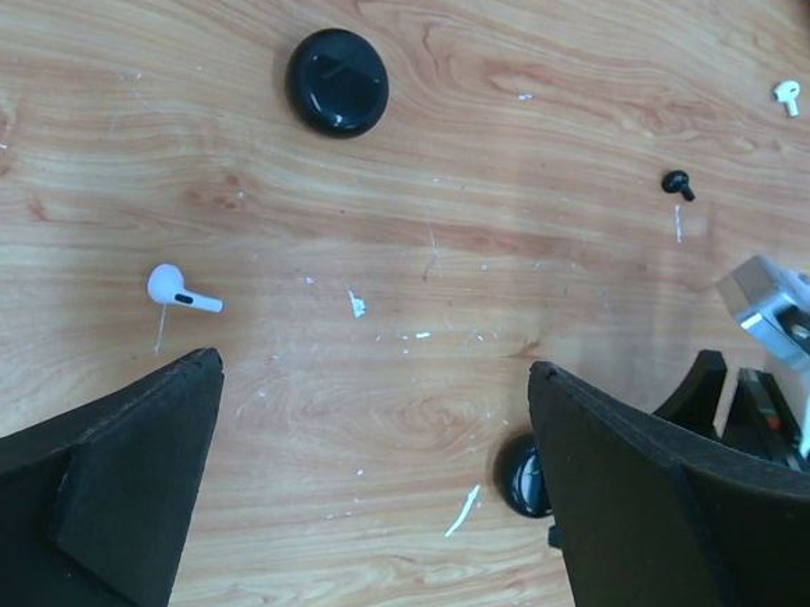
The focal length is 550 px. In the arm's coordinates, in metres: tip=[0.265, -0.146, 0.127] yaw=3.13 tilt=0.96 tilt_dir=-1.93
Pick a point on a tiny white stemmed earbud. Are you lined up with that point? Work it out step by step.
Tiny white stemmed earbud: pixel (180, 290)
Going straight down, the gripper lands at: (262, 341)
Error right in the image ≈ -0.038 m
Error up in the image ≈ 0.023 m
Image right, in the arm's axes = (cos(yaw), sin(yaw)) = (cos(3.13), sin(3.13)) = (-1.000, 0.012)
Image up, in the arm's axes = (-sin(yaw), cos(yaw)) = (-0.012, -1.000)
Move = error right * image right + error up * image up = -0.038 * (-1.000, 0.012) + 0.023 * (-0.012, -1.000) = (0.038, -0.023) m
Goal = tip + move = (0.265, -0.146) + (0.038, -0.023) = (0.303, -0.169) m
Distance to move = sqrt(0.038^2 + (-0.023)^2) = 0.044 m
Lined up (within 0.02 m)? 0.044 >= 0.02, so no
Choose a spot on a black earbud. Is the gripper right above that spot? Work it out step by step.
Black earbud: pixel (679, 180)
Going straight down, the gripper lands at: (262, 341)
Error right in the image ≈ 0.280 m
Error up in the image ≈ 0.107 m
Image right, in the arm's axes = (cos(yaw), sin(yaw)) = (cos(3.13), sin(3.13)) = (-1.000, 0.012)
Image up, in the arm's axes = (-sin(yaw), cos(yaw)) = (-0.012, -1.000)
Move = error right * image right + error up * image up = 0.280 * (-1.000, 0.012) + 0.107 * (-0.012, -1.000) = (-0.281, -0.104) m
Goal = tip + move = (0.265, -0.146) + (-0.281, -0.104) = (-0.016, -0.250) m
Distance to move = sqrt((-0.281)^2 + (-0.104)^2) = 0.300 m
Lined up (within 0.02 m)? 0.300 >= 0.02, so no
